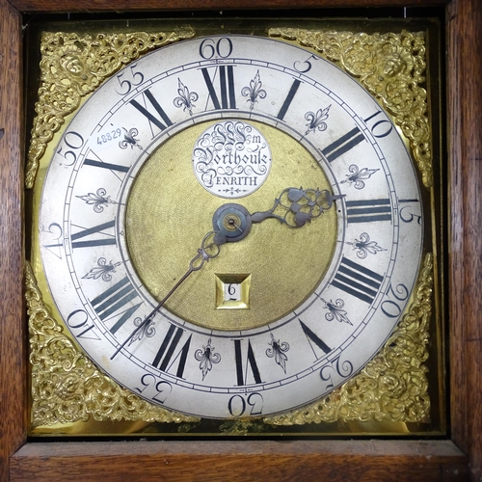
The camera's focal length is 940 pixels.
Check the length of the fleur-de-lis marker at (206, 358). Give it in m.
0.029 meters
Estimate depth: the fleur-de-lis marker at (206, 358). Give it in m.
0.667 meters
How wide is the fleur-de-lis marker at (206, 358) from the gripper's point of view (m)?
0.019 meters
